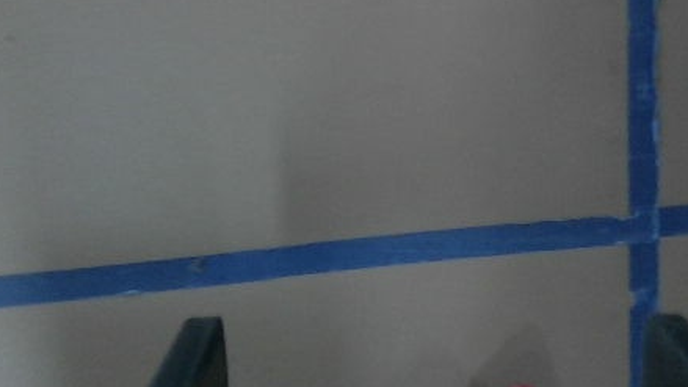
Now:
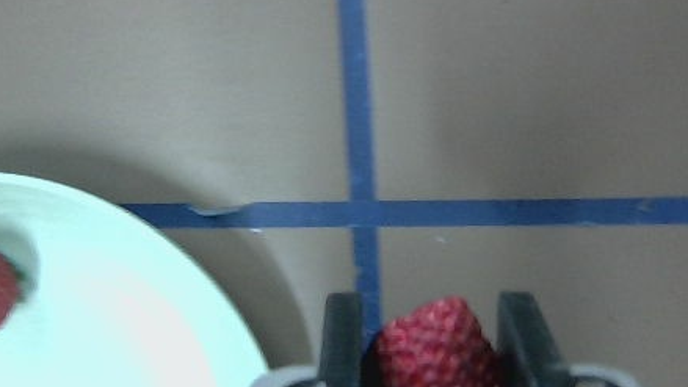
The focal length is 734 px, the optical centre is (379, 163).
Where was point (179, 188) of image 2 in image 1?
out of view
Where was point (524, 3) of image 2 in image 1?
[17, 39]
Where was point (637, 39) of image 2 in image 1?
[158, 74]
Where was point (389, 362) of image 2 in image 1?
moved
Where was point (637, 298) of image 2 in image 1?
hidden
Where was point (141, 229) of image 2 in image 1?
out of view
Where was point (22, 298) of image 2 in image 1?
out of view
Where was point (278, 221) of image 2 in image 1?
out of view
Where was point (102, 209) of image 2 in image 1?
out of view
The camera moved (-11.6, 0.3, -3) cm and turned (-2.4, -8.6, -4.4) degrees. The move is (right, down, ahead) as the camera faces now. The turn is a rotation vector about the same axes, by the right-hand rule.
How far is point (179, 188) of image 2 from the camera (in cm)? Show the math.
In image 1: out of view, so can't triangulate
Depth ≈ 26.8 cm
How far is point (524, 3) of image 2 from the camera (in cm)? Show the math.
In image 1: (17, 39)
Lens distortion: small
With the camera's turn undone = (17, 39) rotated by (2.4, 8.6, 4.4) degrees = (154, -7)
Parallax in x = 154 - 524 = -370 px
Pixels from centre = 154 - 379 = -225 px
Depth = (focal length * move right - pixels from centre * move ahead) / parallax = (734 * (-11.6) - (-225) * (-3)) / (-370) = (-8514.4 - 675) / (-370) = -9189.4 / (-370) = 24.8 cm
